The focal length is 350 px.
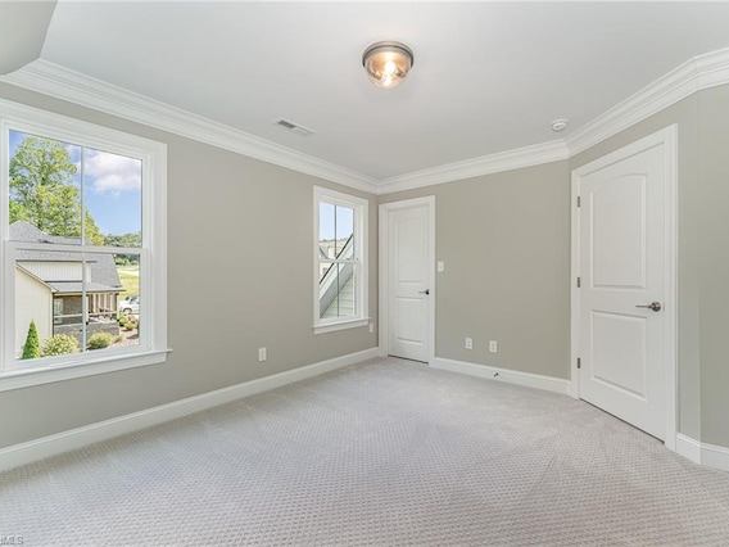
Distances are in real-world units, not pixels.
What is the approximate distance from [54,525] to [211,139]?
105 inches

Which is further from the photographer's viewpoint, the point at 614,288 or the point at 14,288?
the point at 614,288

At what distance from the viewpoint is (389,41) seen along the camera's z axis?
187cm

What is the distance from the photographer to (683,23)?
169 centimetres

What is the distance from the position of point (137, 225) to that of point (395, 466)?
2.49 meters

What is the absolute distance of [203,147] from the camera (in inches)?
118

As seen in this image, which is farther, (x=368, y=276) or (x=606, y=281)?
(x=368, y=276)

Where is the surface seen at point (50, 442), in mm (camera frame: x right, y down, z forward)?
(-1929, 1042, 2238)

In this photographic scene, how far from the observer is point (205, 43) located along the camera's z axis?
1.94 m

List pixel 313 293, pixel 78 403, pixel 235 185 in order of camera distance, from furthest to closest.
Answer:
pixel 313 293 > pixel 235 185 > pixel 78 403

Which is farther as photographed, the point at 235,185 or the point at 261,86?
the point at 235,185

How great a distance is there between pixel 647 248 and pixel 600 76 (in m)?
1.22

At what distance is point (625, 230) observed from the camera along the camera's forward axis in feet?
8.47

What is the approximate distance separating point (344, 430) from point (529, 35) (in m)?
2.70

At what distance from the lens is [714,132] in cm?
197

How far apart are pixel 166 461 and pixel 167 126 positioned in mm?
2380

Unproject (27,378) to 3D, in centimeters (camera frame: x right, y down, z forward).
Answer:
(-199, 62, 216)

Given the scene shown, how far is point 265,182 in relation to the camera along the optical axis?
3451 mm

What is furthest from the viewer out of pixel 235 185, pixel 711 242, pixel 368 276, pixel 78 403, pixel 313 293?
pixel 368 276

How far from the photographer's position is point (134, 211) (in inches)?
105

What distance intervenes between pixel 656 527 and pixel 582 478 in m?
0.38

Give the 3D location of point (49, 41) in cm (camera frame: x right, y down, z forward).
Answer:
(-170, -126, 197)

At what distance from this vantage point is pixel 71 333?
7.84 feet
